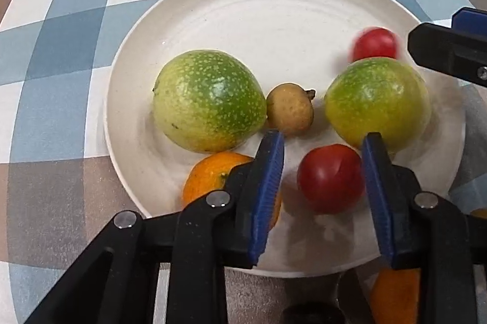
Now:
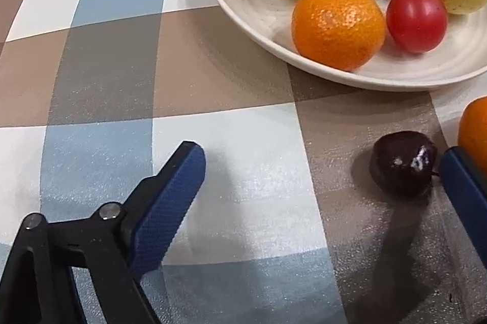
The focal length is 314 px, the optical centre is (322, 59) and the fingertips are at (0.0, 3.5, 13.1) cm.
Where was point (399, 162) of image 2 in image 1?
out of view
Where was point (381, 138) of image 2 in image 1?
[293, 306]
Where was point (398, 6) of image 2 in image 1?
[307, 170]
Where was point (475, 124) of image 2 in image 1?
[384, 299]
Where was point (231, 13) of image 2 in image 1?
[123, 182]
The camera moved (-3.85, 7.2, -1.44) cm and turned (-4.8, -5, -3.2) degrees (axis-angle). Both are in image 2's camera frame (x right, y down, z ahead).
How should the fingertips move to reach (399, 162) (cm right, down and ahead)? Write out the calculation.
Same point in image 1: out of view, so can't triangulate
Depth by eye ≈ 12.4 cm
Right of the camera ≈ 3.3 cm
Down from the camera ≈ 4.3 cm
Offset = (right, down, depth) - fingertips = (3.3, 4.3, 12.4) - (0.0, 3.5, 13.1) = (3.3, 0.8, -0.7) cm
Would the fingertips close on that exact spot? maybe
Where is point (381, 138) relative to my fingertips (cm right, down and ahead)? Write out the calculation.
Same point in image 1: (293, 306)
Lens distortion: too large to triangulate
Depth by eye ≈ 13.6 cm
Right of the camera ≈ 2.7 cm
Down from the camera ≈ 3.5 cm
Offset = (right, down, depth) - fingertips = (2.7, 3.5, 13.6) - (0.0, 3.5, 13.1) = (2.7, 0.0, 0.5) cm
Would the fingertips close on that exact spot? maybe
